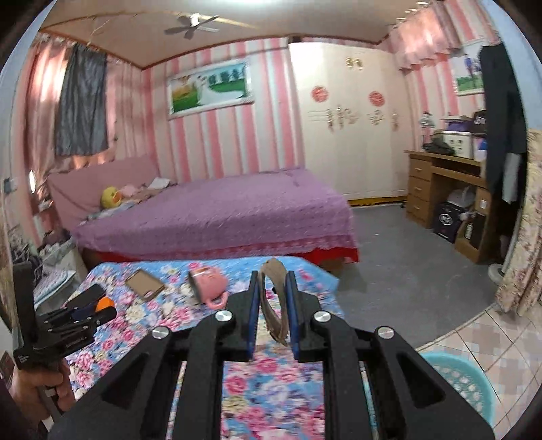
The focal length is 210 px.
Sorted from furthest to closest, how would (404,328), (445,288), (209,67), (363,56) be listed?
(209,67) > (363,56) > (445,288) > (404,328)

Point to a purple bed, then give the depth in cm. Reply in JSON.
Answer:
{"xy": [220, 210], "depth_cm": 113.7}

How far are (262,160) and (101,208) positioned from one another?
2172 mm

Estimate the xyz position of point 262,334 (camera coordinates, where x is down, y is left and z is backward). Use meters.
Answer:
(0.189, 0.015, -0.317)

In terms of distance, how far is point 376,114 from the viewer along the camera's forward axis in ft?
6.831

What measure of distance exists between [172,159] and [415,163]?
3.174m

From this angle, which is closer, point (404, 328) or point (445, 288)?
point (404, 328)

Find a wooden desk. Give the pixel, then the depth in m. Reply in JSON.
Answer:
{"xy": [436, 182], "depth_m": 1.448}

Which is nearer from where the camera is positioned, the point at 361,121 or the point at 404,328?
the point at 404,328

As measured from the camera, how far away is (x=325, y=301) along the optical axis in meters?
0.449

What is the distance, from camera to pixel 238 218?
1069 millimetres

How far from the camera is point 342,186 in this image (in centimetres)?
238.2

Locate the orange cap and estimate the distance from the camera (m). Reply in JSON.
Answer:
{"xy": [104, 303], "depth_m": 0.197}

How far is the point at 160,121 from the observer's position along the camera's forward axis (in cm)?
258.9

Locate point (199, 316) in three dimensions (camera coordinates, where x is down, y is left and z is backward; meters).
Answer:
(0.190, 0.144, -0.370)

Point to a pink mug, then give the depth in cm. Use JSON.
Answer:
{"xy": [210, 283], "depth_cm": 40.0}

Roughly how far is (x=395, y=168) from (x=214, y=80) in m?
2.775

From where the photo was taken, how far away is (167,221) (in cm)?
111.7

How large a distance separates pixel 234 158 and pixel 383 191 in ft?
6.845

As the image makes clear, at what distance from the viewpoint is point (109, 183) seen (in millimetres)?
1757

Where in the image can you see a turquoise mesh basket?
(464, 379)

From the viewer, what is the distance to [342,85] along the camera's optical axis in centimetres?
197.6
